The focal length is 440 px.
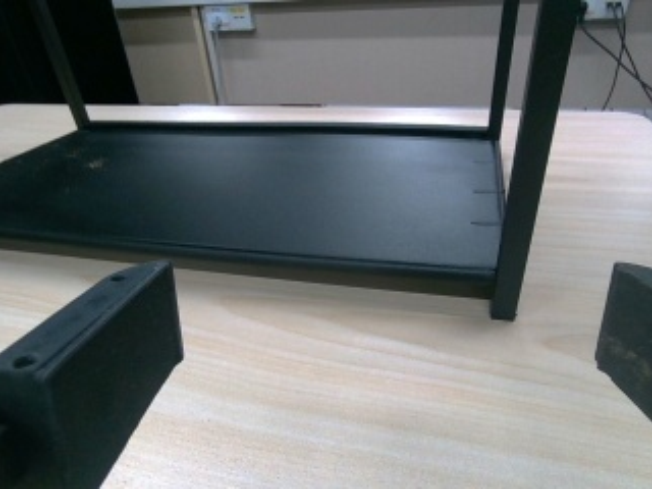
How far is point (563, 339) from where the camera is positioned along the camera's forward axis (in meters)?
0.135

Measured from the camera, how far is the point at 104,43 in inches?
43.54

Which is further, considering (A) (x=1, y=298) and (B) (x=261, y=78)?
(B) (x=261, y=78)

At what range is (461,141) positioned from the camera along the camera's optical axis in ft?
0.894

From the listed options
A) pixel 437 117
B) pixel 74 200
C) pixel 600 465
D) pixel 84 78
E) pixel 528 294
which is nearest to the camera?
pixel 600 465

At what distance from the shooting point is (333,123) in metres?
0.309

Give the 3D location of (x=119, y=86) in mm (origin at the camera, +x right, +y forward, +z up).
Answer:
(-515, 1132, 395)

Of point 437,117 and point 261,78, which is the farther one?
point 261,78

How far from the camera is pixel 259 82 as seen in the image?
1.448 m

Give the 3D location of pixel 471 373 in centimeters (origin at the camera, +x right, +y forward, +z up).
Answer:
(4.3, 12.8, -3.8)

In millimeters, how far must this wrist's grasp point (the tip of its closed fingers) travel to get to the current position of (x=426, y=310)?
51

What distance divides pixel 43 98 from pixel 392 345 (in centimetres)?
143.0

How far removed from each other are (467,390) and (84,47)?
1257mm

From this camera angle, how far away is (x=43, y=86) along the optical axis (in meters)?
1.255

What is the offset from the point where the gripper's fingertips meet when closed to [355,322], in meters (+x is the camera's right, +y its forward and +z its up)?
(-0.004, 0.043, -0.018)

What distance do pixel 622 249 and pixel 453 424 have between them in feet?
0.371

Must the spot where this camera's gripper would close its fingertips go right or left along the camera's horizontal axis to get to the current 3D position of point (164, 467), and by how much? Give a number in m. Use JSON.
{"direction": "left", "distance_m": 0.056}

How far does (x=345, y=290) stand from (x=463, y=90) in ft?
4.334

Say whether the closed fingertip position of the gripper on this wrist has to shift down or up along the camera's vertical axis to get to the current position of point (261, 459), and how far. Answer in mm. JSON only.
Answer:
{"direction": "down", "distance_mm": 46}

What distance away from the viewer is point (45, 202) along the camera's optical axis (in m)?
0.242

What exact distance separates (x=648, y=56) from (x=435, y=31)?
0.594 metres

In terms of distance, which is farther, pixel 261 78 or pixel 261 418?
pixel 261 78

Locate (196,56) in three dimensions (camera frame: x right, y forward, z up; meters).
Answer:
(-0.408, 1.427, 0.599)

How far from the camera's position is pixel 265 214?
0.209m

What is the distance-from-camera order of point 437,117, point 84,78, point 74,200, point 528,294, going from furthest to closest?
1. point 84,78
2. point 437,117
3. point 74,200
4. point 528,294

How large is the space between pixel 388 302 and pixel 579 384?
66 millimetres

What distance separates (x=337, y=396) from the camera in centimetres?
12.8
